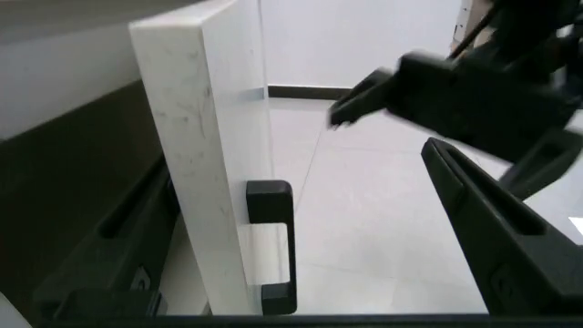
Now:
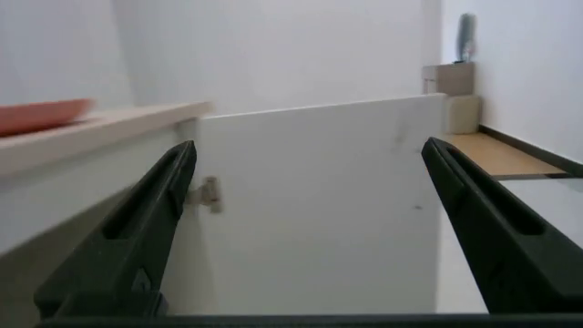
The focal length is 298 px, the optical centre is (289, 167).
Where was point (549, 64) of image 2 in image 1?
out of view
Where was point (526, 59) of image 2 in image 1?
out of view
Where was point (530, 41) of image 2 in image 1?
out of view
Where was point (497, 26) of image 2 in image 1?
out of view
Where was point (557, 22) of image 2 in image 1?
out of view
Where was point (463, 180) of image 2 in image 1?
on the gripper
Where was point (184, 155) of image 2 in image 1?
on the gripper
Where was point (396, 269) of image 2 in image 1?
hidden
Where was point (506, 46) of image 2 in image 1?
out of view
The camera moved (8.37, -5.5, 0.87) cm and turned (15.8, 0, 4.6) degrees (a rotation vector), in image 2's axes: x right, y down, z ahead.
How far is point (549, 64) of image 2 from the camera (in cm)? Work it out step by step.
In image 1: out of view, so can't triangulate
Depth by eye ≈ 185.4 cm
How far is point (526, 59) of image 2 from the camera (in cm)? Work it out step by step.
In image 1: out of view, so can't triangulate
Depth by eye ≈ 206.2 cm
